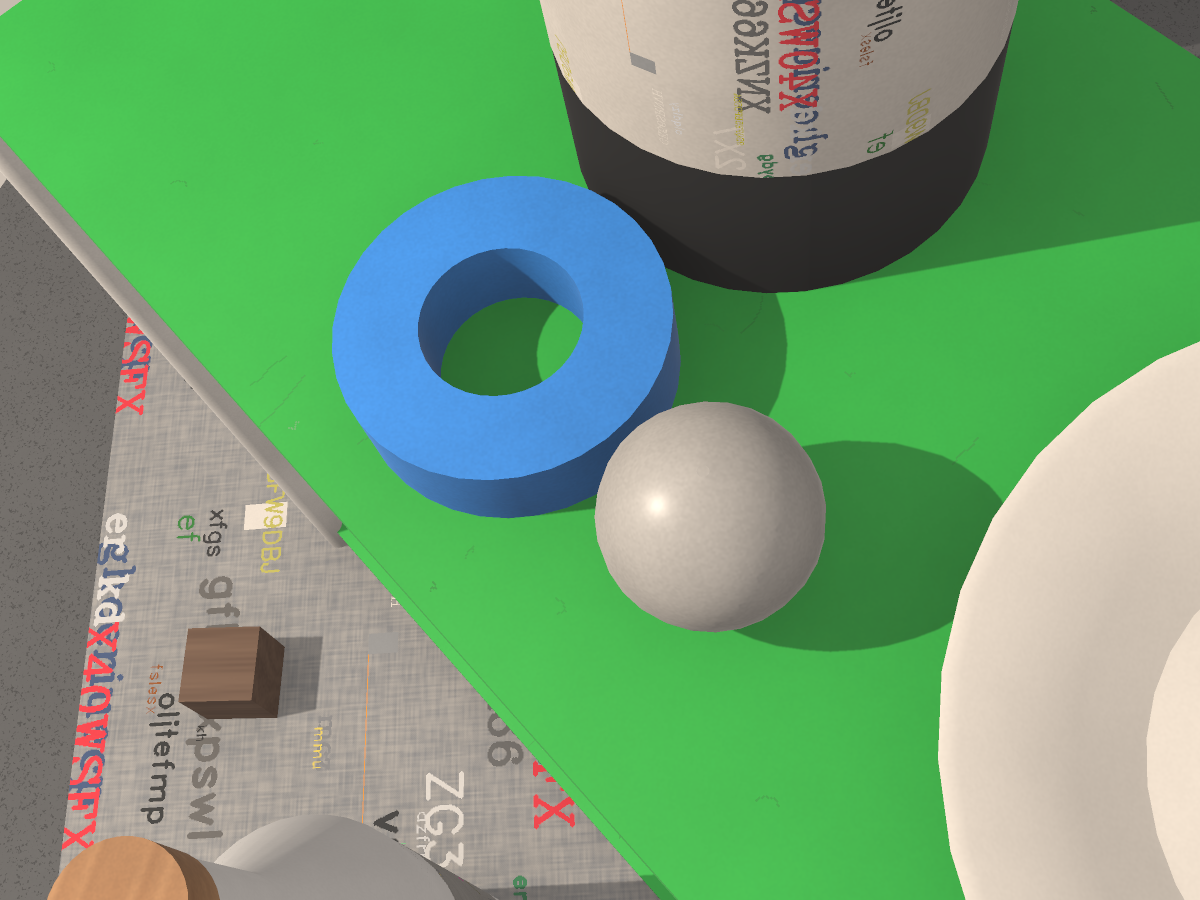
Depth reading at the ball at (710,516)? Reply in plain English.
Estimated at 21.9 centimeters.
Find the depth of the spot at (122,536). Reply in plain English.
Around 64.5 centimeters.
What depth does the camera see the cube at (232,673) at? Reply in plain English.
It's 57.6 centimeters away.
